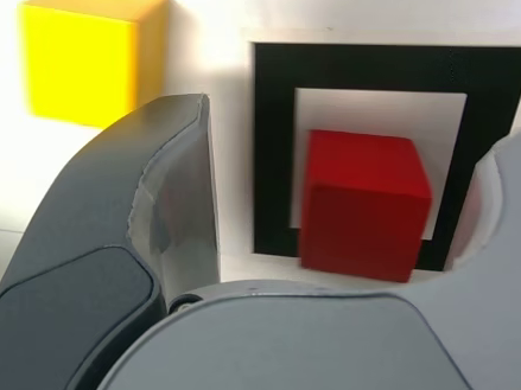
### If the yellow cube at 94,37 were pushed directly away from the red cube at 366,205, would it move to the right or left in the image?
Left.

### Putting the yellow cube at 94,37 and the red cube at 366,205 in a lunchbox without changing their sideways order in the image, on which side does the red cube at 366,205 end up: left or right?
Right.

